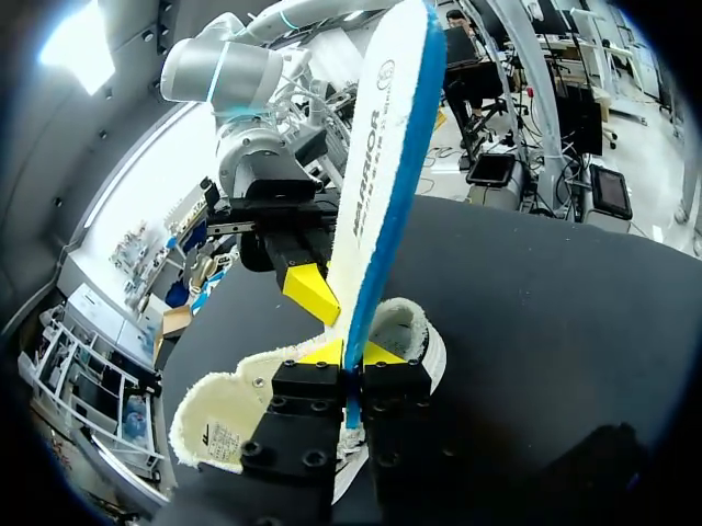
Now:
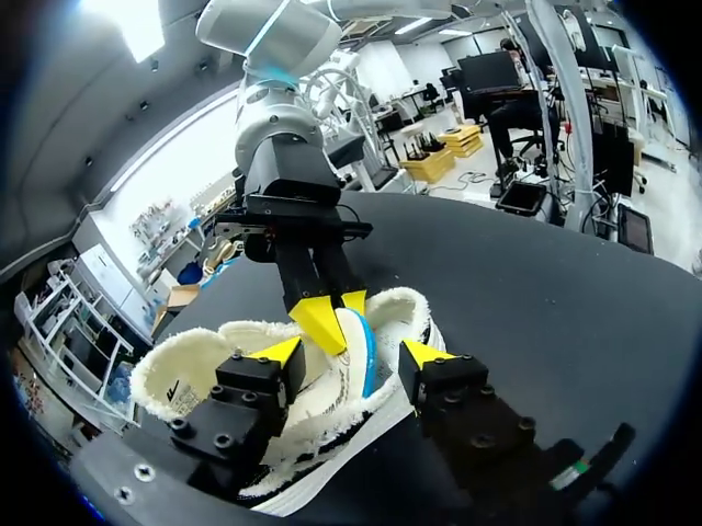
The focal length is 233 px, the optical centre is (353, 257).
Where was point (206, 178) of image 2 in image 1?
[176, 194]
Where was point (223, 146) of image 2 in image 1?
[187, 159]
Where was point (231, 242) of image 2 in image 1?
[212, 258]
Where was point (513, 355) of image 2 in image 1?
[495, 343]
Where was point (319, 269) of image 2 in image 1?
moved
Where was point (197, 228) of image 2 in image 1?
[176, 247]
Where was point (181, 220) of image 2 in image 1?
[158, 242]
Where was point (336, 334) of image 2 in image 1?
moved
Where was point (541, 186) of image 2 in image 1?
[509, 155]
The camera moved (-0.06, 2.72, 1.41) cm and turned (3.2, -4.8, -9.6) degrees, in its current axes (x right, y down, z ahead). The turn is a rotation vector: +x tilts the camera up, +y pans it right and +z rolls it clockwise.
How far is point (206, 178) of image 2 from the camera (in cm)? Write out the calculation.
Match in image 1: (176, 194)
Lens distortion: too large to triangulate
Depth ~ 353.2 cm
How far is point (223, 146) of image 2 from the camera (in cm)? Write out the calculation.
Match in image 1: (187, 159)
Lens distortion: too large to triangulate
Depth ~ 352.0 cm
